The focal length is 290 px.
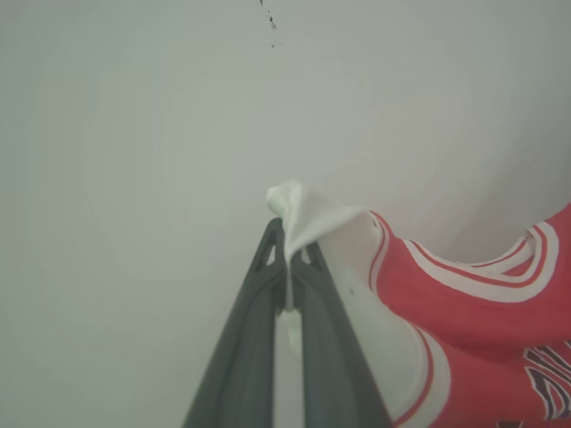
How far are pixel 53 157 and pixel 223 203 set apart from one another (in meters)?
0.181

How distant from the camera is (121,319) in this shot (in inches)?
11.92

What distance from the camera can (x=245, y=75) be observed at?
339mm

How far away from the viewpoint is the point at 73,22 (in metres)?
0.301

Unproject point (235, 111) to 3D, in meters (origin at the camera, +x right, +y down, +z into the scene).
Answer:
(-0.057, -0.117, 0.328)

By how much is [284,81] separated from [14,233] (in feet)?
1.017

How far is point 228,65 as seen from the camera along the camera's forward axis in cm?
33.8

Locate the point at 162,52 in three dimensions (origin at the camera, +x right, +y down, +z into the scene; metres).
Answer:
(-0.139, -0.183, 0.324)

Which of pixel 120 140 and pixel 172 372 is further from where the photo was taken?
pixel 172 372

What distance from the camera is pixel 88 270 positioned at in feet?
0.922

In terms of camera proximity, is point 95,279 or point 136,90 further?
point 136,90

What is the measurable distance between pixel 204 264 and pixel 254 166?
11.2 centimetres

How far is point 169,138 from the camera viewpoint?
311 mm

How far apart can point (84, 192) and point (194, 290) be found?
0.141 metres

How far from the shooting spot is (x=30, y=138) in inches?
11.70

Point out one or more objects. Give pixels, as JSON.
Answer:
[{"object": "garment", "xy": [517, 321]}]

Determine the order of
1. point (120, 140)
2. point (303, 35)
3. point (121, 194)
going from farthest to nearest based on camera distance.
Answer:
1. point (303, 35)
2. point (120, 140)
3. point (121, 194)

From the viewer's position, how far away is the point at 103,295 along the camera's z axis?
11.44 inches
